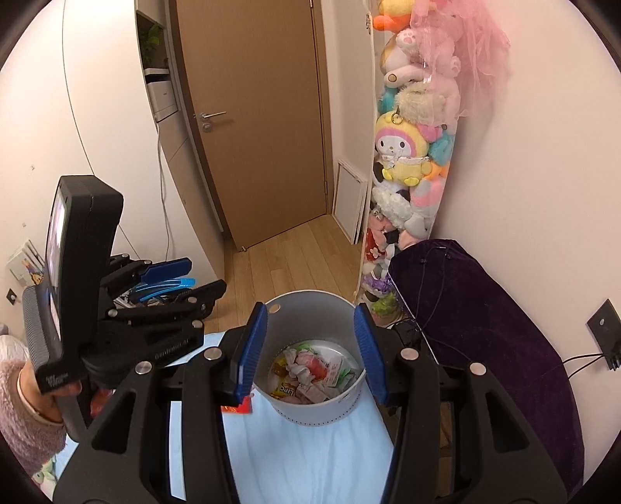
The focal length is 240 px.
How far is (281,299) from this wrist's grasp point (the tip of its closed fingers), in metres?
0.325

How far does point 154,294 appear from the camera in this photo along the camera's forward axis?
0.850m

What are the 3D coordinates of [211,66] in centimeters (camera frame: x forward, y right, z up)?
(88.6, -50.5, 94.0)

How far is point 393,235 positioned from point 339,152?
1032 millimetres

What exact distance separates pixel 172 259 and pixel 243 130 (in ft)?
2.704

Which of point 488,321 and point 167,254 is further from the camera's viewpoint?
point 167,254

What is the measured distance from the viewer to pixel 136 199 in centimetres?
88.6

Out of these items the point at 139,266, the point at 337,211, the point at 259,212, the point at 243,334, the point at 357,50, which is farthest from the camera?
the point at 337,211

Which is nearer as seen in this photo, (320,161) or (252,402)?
(252,402)

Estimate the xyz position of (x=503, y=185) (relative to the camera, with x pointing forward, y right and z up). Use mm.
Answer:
(475, 525, 175)

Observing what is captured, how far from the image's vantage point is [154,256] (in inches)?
43.43

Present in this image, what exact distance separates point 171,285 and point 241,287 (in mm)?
619

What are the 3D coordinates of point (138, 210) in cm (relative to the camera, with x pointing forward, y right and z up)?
(92.2, -82.2, 18.5)

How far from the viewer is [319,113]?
139.2 centimetres

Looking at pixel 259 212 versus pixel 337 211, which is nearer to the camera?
pixel 259 212

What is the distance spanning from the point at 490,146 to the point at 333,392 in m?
0.778

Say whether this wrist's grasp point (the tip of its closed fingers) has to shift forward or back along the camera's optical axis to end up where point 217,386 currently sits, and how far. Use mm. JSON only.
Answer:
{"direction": "back", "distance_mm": 62}

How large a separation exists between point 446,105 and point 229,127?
1111mm

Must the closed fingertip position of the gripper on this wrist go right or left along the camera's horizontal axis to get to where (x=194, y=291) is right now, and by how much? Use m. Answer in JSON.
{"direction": "left", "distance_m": 0.091}

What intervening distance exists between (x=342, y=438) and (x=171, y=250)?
1154 millimetres

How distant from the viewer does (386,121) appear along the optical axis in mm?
542

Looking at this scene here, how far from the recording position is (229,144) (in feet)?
3.996

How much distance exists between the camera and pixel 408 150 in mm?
547

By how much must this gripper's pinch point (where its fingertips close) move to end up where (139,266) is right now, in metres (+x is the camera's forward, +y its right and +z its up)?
(0.043, -0.151, 0.022)

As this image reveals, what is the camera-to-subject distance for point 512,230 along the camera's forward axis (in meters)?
0.479

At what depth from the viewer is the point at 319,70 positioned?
3.905 feet

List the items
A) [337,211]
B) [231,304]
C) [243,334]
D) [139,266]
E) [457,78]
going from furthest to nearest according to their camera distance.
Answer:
[337,211] → [231,304] → [457,78] → [139,266] → [243,334]
